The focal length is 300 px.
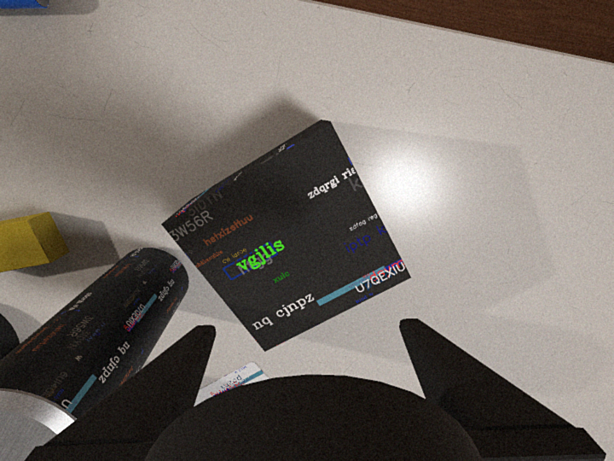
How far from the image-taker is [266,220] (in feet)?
0.55

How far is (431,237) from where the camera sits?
238 millimetres

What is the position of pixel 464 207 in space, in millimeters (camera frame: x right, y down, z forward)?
(119, -17, 231)

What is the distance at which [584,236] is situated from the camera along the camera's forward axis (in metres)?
0.24

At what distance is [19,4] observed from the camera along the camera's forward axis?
0.545 ft

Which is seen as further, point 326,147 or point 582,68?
point 582,68

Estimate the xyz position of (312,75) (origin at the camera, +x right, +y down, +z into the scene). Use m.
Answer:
(0.004, -0.099, 0.194)

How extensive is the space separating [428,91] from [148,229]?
0.22m

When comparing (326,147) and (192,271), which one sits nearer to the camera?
(326,147)

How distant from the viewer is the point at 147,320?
6.79 inches

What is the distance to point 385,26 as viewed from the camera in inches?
7.34

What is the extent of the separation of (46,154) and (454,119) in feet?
0.91

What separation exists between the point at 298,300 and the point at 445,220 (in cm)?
13.1

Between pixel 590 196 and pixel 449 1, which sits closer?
pixel 590 196

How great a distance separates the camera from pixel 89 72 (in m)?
0.19

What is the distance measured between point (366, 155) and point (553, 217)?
0.16 meters

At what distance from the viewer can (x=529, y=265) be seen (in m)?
0.25
